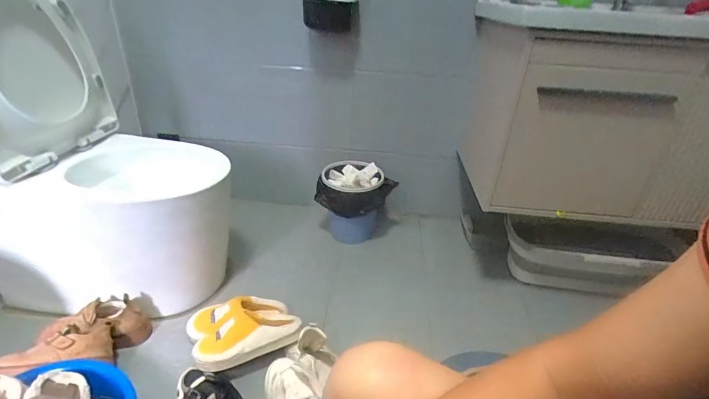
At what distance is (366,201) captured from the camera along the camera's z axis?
1209 millimetres

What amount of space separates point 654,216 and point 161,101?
162.0 cm

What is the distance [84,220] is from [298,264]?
0.60 metres

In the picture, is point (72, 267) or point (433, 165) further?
point (433, 165)

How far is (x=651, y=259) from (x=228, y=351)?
111.4 centimetres

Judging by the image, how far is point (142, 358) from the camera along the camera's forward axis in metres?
0.90

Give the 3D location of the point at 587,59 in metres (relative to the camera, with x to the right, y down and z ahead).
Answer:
(0.505, -0.304, 0.813)

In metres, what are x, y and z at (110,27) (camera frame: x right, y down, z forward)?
(-0.793, -0.557, 1.218)

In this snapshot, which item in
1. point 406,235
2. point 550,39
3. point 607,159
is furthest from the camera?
point 406,235

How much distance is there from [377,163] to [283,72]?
1.545 ft

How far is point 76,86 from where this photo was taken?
1.06m

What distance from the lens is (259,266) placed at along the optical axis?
1194 mm

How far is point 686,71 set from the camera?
2.606 ft

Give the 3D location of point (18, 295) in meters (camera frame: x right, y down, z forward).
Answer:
(-0.873, 0.248, 0.974)

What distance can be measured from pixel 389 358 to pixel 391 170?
1040mm

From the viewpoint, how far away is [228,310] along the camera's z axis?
3.033 ft

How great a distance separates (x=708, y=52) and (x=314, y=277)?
3.735ft

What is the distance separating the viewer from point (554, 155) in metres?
0.89

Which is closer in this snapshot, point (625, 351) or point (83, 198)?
point (625, 351)

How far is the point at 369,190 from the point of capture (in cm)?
120.7

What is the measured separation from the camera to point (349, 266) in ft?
4.31

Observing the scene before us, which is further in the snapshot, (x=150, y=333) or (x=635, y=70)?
(x=150, y=333)

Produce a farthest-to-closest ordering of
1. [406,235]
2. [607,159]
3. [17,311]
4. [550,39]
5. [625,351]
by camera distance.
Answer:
1. [406,235]
2. [17,311]
3. [607,159]
4. [550,39]
5. [625,351]
